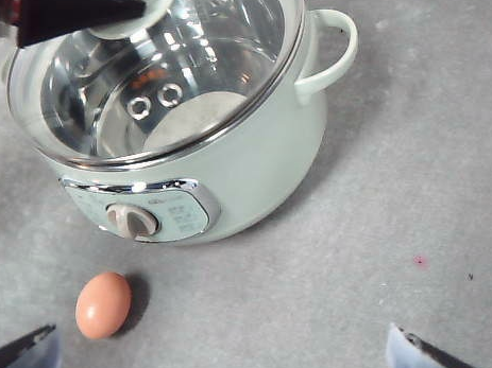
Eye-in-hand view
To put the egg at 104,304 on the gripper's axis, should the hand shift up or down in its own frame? down
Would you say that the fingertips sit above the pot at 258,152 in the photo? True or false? False.
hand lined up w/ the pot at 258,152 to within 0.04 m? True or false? True.
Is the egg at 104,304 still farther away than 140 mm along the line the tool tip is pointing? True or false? True.
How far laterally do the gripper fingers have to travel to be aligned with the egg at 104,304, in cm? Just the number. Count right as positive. -10.6
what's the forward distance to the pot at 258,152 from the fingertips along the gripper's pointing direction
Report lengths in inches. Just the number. 8.9
